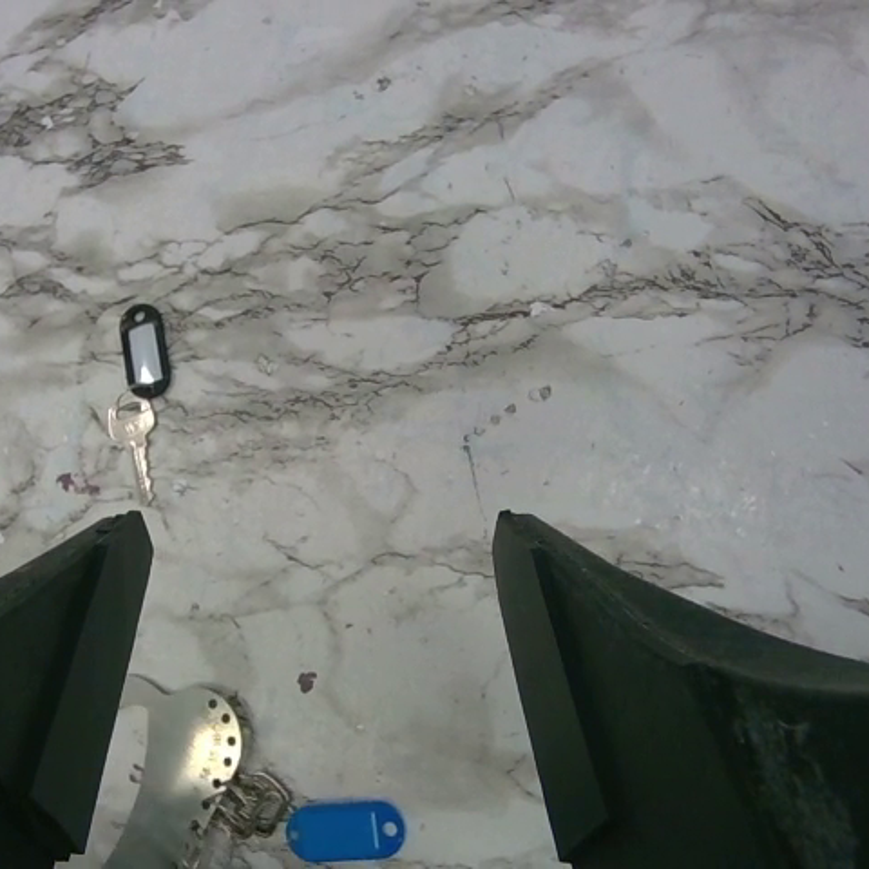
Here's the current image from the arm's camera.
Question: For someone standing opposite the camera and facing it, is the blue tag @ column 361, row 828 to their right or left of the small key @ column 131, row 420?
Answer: Left.

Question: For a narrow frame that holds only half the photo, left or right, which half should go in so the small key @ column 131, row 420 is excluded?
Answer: Right.

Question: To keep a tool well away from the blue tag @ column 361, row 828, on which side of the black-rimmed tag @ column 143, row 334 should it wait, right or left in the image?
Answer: Left.

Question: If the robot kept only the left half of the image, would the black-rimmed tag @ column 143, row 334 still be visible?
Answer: Yes.

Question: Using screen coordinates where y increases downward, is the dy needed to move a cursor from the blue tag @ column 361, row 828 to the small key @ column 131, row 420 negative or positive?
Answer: Negative.

